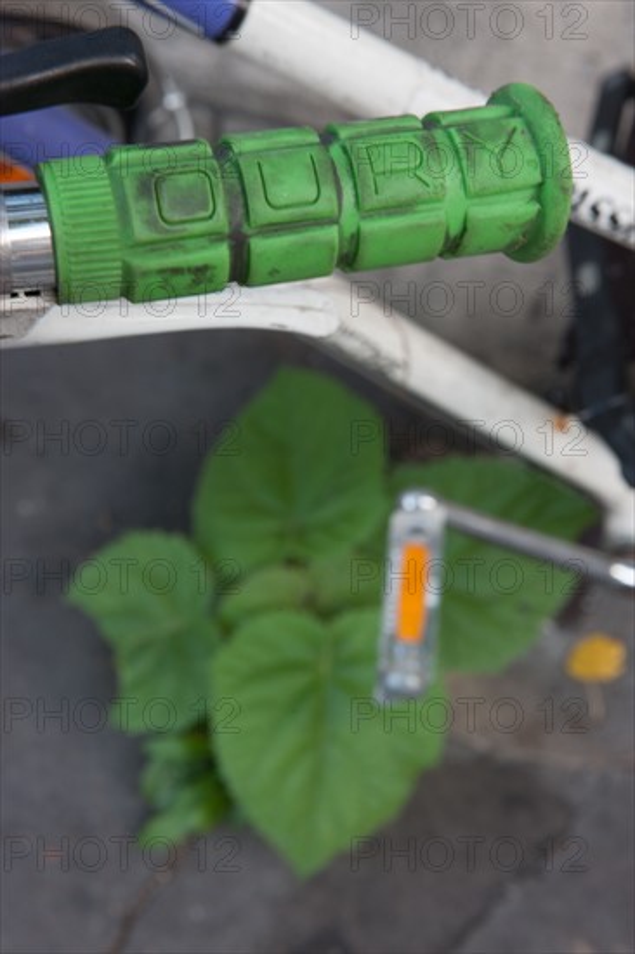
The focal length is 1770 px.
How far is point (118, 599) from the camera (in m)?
1.388
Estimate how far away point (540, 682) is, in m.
1.506
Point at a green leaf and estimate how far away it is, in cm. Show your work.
Location: (314, 732)
Opposite edges: (283, 614), (346, 847)
Apparent span = √((346 − 283)² + (847 − 614)²) = 241 px
Real span ≈ 18.2 cm
Distance from the camera = focal length × real span ÷ apparent span = 1770 × 18.2 ÷ 241 = 133.7 cm
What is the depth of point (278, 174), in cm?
89.6
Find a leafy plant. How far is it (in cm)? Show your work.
Location: (304, 625)
Opposite edges: (143, 833), (450, 458)
Apparent span = √((450 − 143)² + (833 − 458)²) = 485 px
Real span ≈ 37.9 cm
Distance from the camera = focal length × real span ÷ apparent span = 1770 × 37.9 ÷ 485 = 138.3 cm
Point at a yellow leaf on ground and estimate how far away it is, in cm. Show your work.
Location: (597, 658)
Opposite edges: (566, 666), (625, 651)
Apparent span = √((625 − 566)² + (666 − 651)²) = 61 px
Real span ≈ 5.2 cm
Distance from the camera = focal length × real span ÷ apparent span = 1770 × 5.2 ÷ 61 = 150.9 cm
